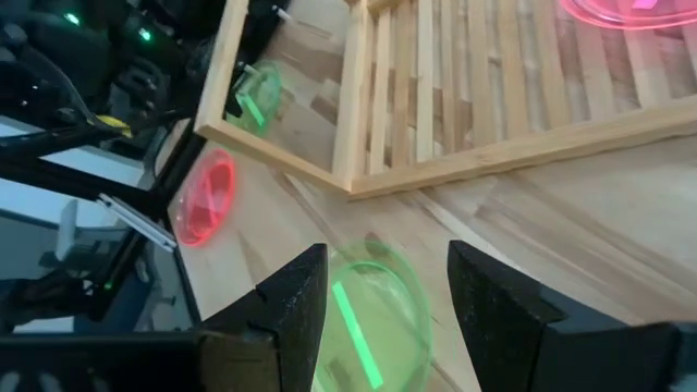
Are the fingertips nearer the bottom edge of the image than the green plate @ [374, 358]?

No.

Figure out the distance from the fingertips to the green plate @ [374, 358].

Approximately 224 mm.

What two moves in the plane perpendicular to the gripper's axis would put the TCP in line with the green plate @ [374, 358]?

Right by 4 mm, then down by 179 mm.

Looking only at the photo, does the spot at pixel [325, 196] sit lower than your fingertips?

No.

